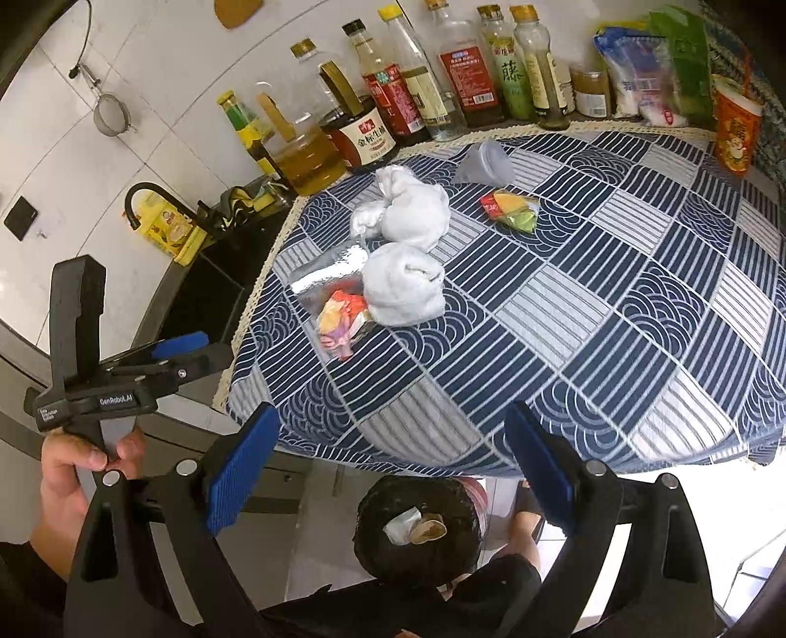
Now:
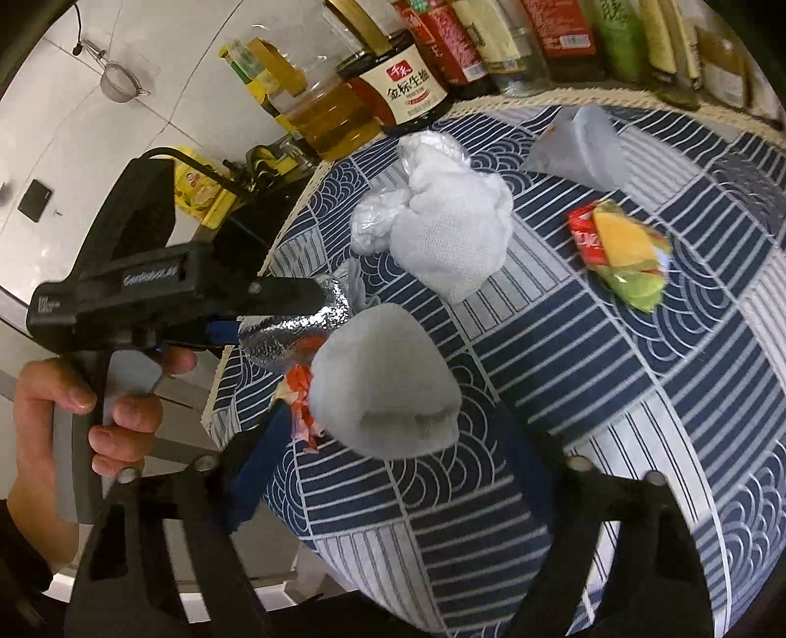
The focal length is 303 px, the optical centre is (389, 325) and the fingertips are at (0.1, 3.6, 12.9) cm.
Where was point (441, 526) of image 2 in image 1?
[451, 365]
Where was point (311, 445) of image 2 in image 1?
[346, 357]
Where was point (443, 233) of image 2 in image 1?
[416, 213]
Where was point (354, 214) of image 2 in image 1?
[355, 214]
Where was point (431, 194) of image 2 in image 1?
[406, 195]
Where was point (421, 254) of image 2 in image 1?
[404, 227]
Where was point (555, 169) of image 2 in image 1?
[470, 180]
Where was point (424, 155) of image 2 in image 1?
[398, 176]
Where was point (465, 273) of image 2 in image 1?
[430, 233]
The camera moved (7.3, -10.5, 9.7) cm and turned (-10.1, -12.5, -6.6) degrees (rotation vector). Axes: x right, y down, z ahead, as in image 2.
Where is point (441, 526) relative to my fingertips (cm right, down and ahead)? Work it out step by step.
Same point in image 1: (451, 365)
Lens distortion: too large to triangulate
Depth: about 13.0 cm
Right of the camera: about 2.7 cm
Down from the camera: about 10.4 cm
Offset = (right, down, depth) - fingertips = (2.7, 10.4, 13.0) - (0.1, 3.6, 12.9) = (2.6, 6.8, 0.1) cm
Between the fingers? no
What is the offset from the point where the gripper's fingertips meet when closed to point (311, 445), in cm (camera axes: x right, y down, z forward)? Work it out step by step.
Same point in image 1: (346, 357)
Lens distortion: too large to triangulate
Depth: about 18.4 cm
Right of the camera: about -5.2 cm
Down from the camera: about 7.9 cm
Offset = (right, down, depth) - fingertips = (-5.2, 7.9, 18.4) - (0.1, 3.6, 12.9) = (-5.3, 4.3, 5.5) cm
Between the fingers? no
